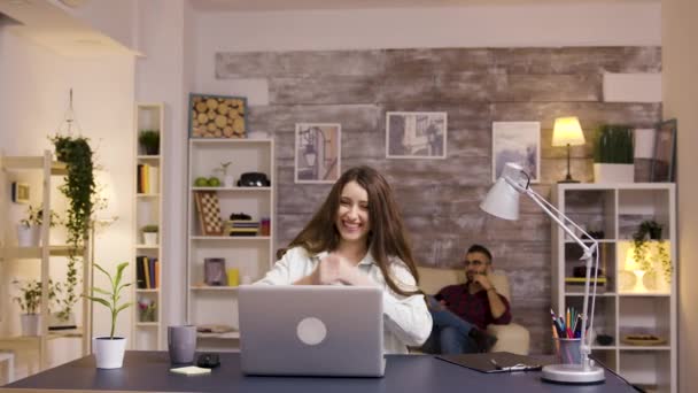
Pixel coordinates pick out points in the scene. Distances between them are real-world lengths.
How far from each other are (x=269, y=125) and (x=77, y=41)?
153 cm

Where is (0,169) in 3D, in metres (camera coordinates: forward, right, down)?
(5.73, -2.19, -0.17)

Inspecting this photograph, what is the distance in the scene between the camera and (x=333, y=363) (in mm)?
2408

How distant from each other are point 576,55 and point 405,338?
14.4 ft

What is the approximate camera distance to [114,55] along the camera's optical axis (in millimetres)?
6641

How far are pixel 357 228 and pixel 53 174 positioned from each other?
3.81 meters

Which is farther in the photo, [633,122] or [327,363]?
[633,122]

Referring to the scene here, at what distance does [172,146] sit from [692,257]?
3675 millimetres

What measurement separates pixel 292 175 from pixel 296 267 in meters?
3.85

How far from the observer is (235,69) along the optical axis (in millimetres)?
7004

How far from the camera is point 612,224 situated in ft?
20.9

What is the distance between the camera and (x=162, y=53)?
670 centimetres

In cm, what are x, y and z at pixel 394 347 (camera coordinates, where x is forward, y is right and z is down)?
(302, 15, 50)

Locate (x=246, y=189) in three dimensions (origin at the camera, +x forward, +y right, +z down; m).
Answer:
(6.66, -0.75, -0.05)

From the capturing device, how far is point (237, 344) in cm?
676

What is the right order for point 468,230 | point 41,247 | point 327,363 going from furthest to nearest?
1. point 468,230
2. point 41,247
3. point 327,363

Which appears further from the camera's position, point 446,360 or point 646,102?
point 646,102

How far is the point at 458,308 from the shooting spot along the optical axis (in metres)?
6.09

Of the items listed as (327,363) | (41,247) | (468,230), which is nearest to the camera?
(327,363)

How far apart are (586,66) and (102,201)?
3675 mm

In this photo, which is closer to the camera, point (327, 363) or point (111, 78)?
point (327, 363)

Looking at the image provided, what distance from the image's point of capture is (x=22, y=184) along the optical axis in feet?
19.8

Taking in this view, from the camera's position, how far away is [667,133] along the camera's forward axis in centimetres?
623
